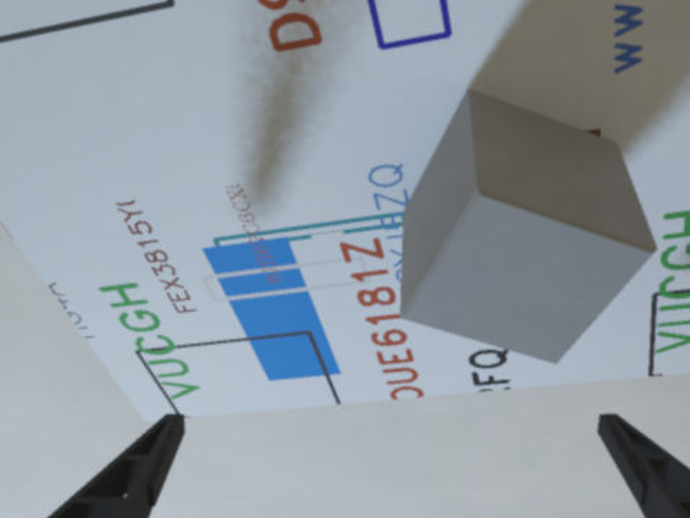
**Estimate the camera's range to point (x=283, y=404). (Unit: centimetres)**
20.2

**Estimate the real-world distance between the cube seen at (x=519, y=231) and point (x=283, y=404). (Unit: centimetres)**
11.2

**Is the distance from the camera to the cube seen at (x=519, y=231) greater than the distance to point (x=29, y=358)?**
No

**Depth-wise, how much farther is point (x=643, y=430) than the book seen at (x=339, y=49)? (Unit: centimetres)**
12.1

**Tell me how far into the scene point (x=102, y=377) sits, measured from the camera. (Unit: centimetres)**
25.0

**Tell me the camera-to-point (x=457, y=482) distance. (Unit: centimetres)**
27.9

